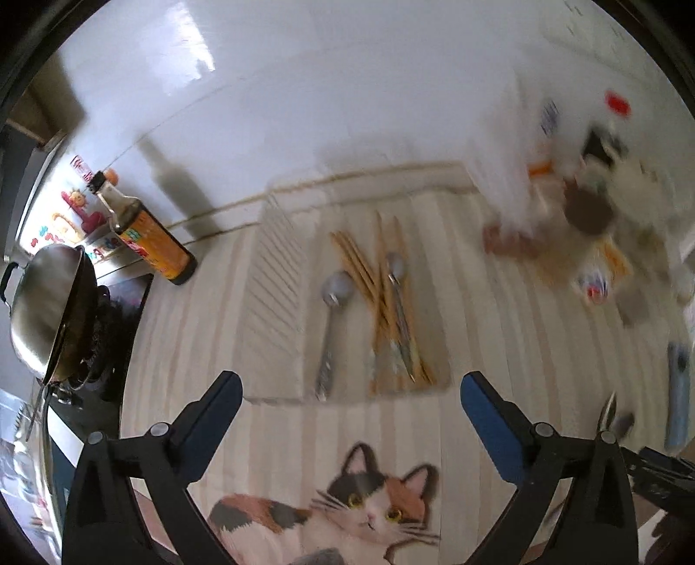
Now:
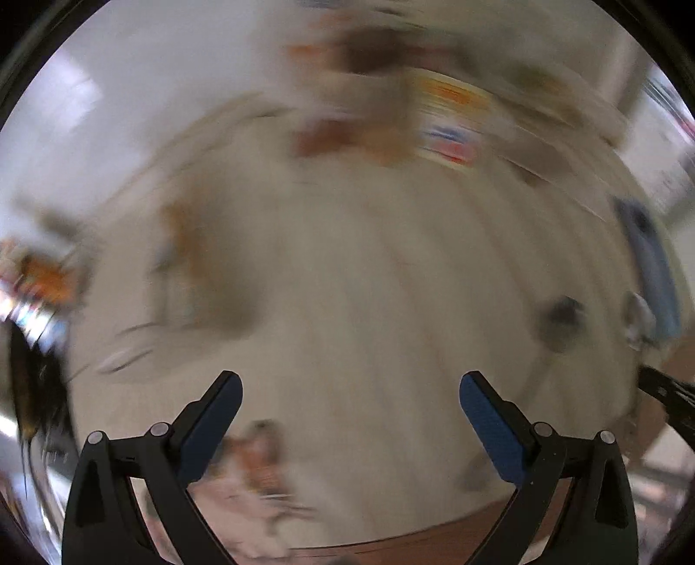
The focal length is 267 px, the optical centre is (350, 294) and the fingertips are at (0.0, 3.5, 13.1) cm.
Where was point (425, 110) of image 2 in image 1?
[591, 260]
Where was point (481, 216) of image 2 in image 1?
[596, 344]
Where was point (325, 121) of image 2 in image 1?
[519, 233]
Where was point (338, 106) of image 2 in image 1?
[535, 228]
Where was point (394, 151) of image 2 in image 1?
[560, 279]
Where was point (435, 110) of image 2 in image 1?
[597, 263]
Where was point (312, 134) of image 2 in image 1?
[503, 238]
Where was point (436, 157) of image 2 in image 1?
[581, 292]
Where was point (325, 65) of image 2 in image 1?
[544, 196]
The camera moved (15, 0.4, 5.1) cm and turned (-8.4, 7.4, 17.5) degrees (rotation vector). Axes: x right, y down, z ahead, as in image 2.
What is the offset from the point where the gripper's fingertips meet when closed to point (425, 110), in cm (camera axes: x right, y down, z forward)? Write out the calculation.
Same point in image 1: (591, 260)
Lens distortion: too large to triangulate
Depth ≈ 17.0 cm
Right of the camera ≈ 6.0 cm
Down from the camera ≈ -14.7 cm
From the fingertips = (right, down, depth) - fingertips = (6.0, -14.7, 17.0) - (0.0, 3.5, 13.1) = (6.0, -18.2, 3.9) cm
Between the fingers? no
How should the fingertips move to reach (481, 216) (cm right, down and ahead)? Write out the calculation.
Same point in image 1: (596, 344)
Lens distortion: too large to triangulate
Depth ≈ 19.0 cm
Right of the camera ≈ 10.5 cm
Down from the camera ≈ -6.3 cm
From the fingertips = (right, down, depth) - fingertips = (10.5, -6.3, 19.0) - (0.0, 3.5, 13.1) = (10.5, -9.8, 5.9) cm
Between the fingers? no
